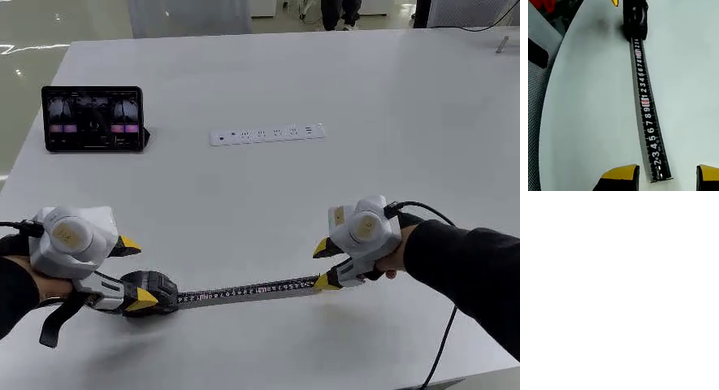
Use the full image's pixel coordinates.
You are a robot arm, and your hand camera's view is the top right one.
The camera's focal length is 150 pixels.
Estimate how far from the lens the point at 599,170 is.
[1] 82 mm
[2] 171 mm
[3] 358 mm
2
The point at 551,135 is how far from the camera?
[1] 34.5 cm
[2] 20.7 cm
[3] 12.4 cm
2
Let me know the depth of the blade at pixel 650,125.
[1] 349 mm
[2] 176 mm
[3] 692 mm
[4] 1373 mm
2
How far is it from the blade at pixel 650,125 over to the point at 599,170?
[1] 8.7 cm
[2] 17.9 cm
1
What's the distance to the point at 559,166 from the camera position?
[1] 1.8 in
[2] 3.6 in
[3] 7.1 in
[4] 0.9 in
3
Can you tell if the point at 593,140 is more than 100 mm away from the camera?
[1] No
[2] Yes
2
